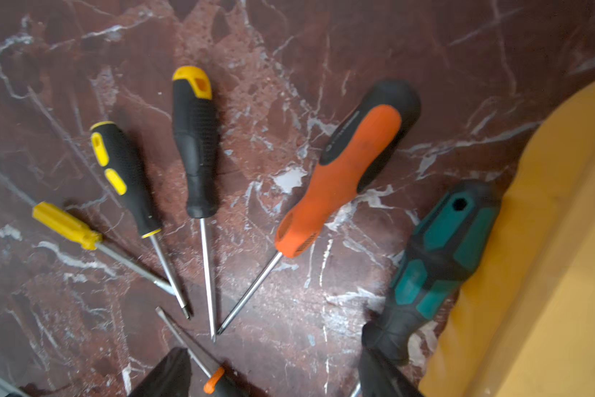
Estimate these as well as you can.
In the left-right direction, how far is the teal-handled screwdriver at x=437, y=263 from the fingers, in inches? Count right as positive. +3.0
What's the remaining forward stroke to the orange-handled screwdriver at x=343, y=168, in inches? 2.0
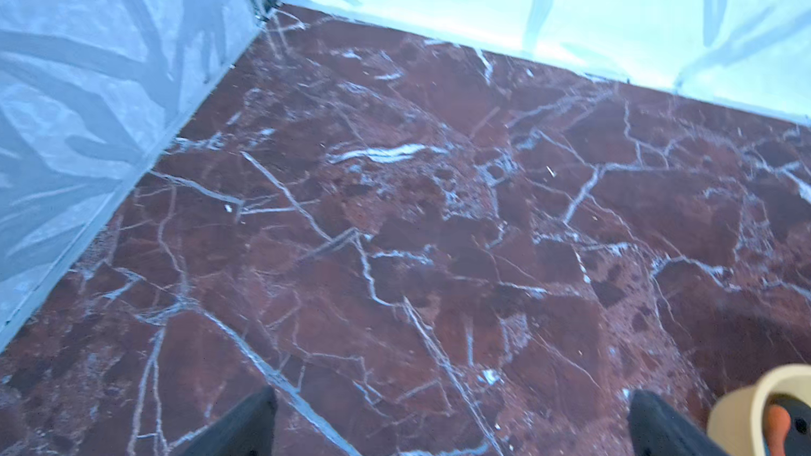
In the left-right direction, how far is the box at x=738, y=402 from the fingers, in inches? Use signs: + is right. +7.8
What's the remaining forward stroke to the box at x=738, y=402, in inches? 4.0
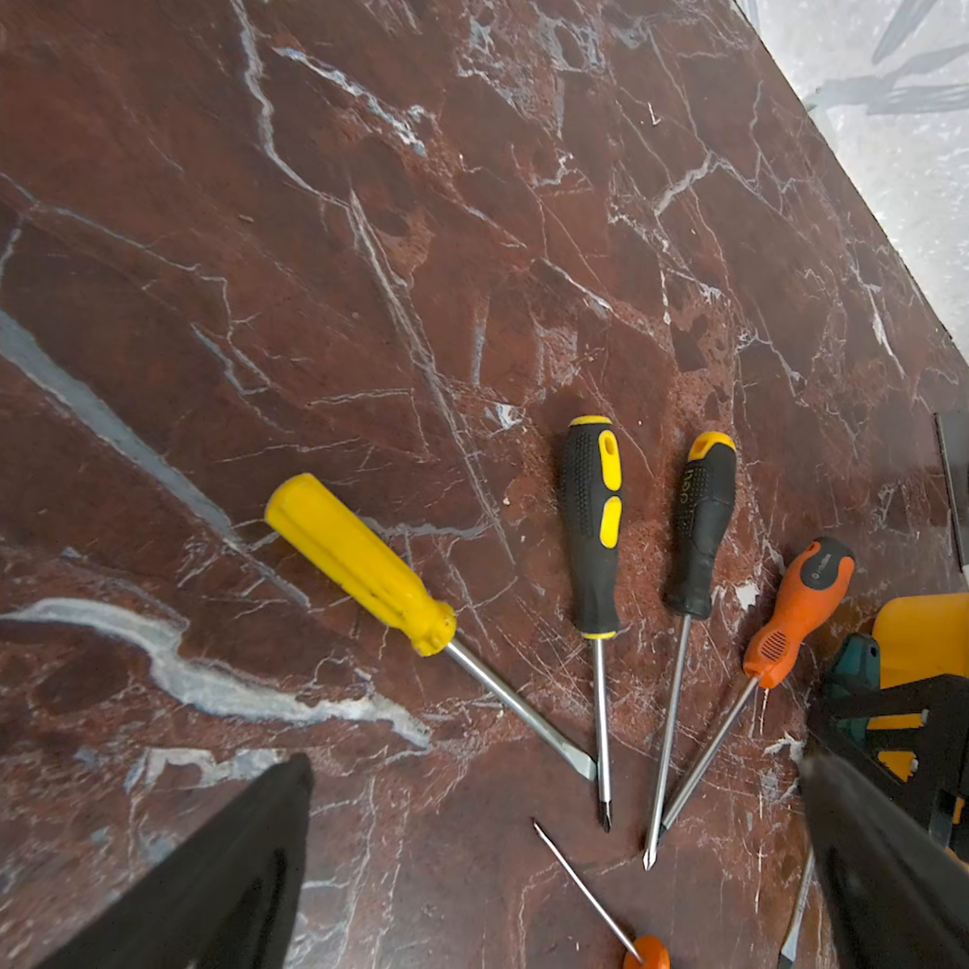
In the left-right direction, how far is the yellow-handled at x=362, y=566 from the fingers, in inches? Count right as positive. -2.2
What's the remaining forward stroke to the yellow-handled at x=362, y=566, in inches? 2.7
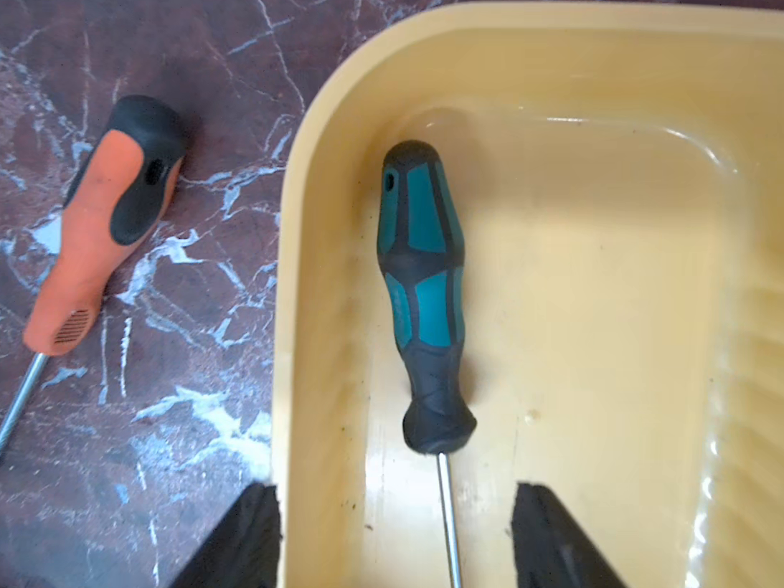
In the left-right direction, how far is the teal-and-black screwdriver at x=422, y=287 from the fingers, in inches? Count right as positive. +0.3
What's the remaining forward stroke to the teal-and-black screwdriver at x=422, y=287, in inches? 2.7
